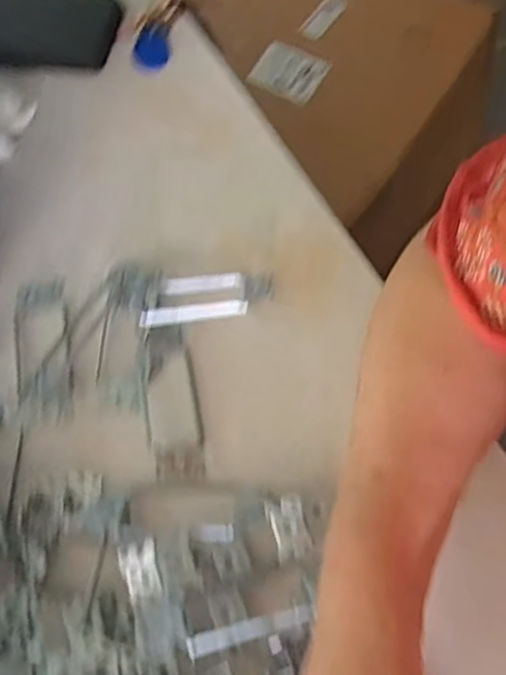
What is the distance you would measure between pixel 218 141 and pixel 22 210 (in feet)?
0.52

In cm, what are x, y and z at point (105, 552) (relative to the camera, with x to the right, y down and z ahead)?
(-8.8, 13.1, 38.1)

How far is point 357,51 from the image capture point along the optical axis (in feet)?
3.17

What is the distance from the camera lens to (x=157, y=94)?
509mm

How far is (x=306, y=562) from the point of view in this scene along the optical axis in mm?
355

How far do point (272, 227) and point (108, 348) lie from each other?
5.65 inches

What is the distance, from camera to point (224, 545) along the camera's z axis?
14.21 inches

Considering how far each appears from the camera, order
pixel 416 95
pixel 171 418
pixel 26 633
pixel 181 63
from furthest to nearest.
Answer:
pixel 416 95, pixel 181 63, pixel 171 418, pixel 26 633

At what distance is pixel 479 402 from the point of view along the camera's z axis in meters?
0.32

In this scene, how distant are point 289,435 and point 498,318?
0.483ft

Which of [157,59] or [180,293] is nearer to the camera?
[180,293]

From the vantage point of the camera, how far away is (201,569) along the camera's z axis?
0.35 m

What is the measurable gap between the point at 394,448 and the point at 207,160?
297 mm

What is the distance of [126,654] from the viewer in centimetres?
33.5

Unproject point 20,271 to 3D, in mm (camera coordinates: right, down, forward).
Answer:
(-167, -47, 472)

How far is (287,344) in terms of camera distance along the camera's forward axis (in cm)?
41.6

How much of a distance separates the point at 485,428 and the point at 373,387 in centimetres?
6.8

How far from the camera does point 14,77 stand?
51.7 cm

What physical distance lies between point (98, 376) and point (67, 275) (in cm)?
9.0

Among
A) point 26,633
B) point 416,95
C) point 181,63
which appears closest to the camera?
point 26,633

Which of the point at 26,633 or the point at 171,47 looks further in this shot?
the point at 171,47

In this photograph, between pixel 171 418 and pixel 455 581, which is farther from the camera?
pixel 171 418

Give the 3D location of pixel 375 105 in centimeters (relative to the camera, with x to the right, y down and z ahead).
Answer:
(20.3, -37.8, 101.1)
